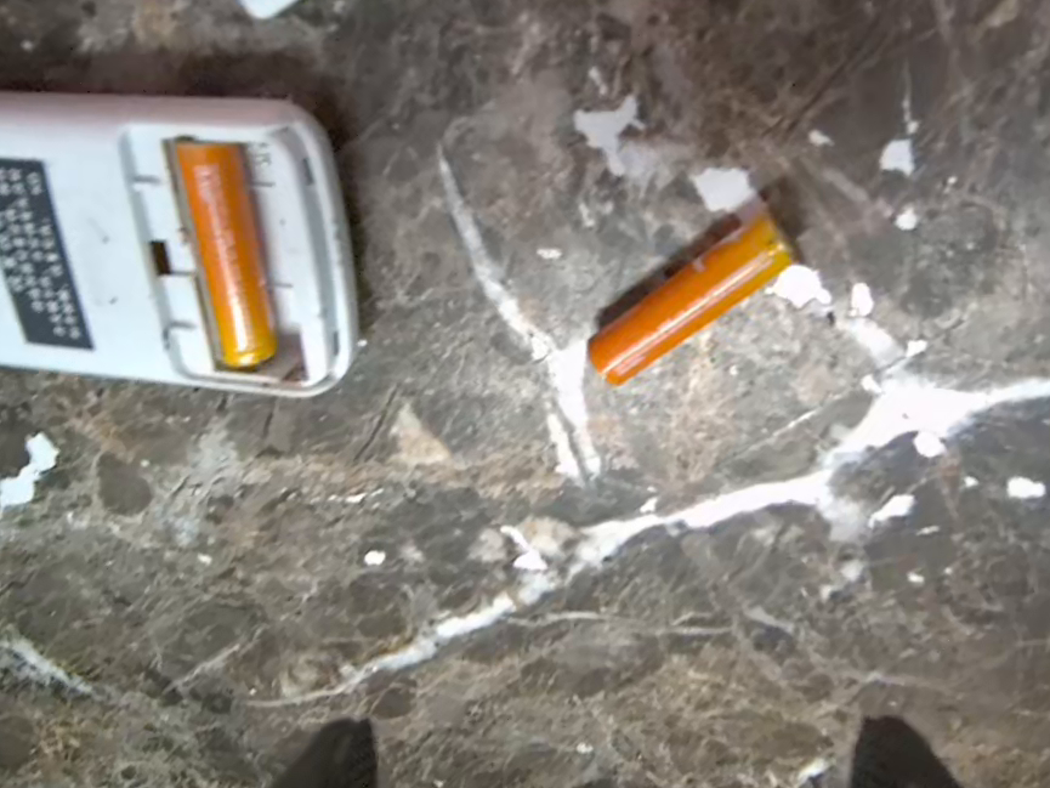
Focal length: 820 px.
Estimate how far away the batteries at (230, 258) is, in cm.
15.3
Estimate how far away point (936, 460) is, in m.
0.157
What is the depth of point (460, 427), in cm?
17.8
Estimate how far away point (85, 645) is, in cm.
23.3
